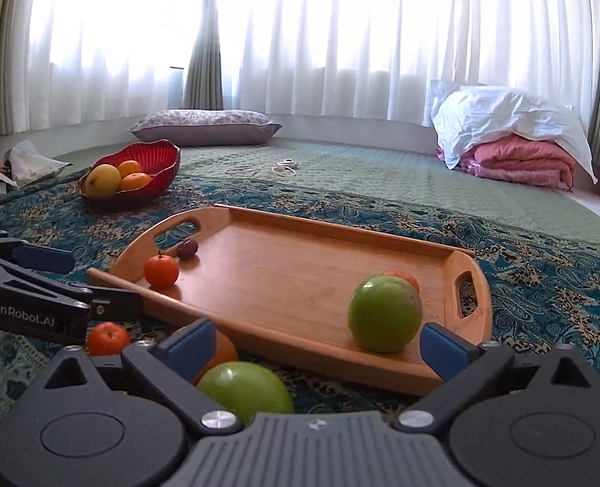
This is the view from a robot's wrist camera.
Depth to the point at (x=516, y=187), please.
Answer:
~1048 mm
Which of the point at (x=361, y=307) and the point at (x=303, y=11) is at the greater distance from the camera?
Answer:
the point at (x=303, y=11)
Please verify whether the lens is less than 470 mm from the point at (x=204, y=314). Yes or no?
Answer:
yes
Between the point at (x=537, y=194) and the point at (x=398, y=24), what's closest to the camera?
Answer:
the point at (x=537, y=194)
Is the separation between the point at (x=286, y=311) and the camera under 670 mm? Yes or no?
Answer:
yes
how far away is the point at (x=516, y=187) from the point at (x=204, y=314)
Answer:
~1205 mm
